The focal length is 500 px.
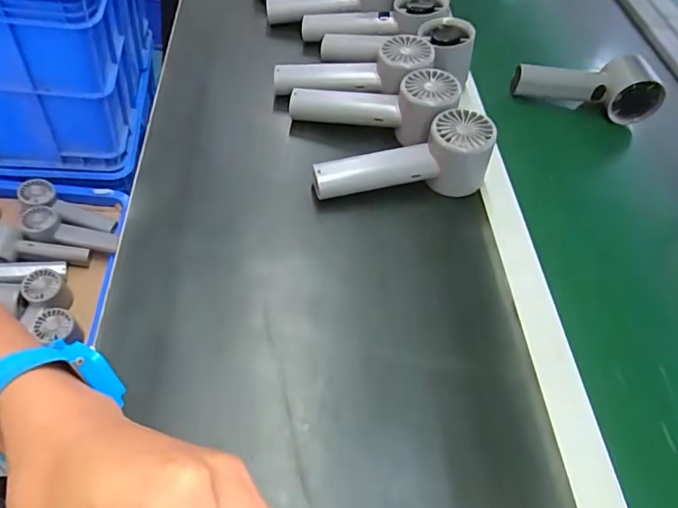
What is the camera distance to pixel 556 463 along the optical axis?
322 mm

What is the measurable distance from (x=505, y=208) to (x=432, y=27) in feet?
0.705

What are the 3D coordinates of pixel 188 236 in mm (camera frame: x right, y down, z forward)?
(-123, -14, 406)

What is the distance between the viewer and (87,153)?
909mm

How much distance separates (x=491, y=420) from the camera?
0.332 meters

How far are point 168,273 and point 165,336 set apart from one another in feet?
0.173

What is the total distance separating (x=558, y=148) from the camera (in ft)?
2.007

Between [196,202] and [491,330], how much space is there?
268mm

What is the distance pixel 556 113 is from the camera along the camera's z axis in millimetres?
583

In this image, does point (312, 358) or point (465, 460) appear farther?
point (312, 358)

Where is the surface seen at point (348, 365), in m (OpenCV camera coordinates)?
(0.007, 0.078, 0.348)

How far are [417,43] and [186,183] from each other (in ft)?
0.860

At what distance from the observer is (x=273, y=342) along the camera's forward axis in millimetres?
353

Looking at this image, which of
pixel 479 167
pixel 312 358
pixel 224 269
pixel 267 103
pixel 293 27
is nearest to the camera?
pixel 312 358

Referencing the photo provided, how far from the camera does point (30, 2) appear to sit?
668 mm

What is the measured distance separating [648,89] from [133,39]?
904 millimetres

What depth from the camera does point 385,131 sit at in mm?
484

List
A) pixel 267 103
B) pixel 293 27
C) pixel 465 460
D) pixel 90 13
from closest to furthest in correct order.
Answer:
pixel 465 460, pixel 267 103, pixel 293 27, pixel 90 13

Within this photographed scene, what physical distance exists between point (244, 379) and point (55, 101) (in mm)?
703

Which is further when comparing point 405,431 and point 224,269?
point 224,269

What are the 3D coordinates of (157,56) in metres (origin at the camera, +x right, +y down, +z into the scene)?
(-0.622, -0.677, 1.708)

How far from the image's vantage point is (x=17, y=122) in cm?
83.6
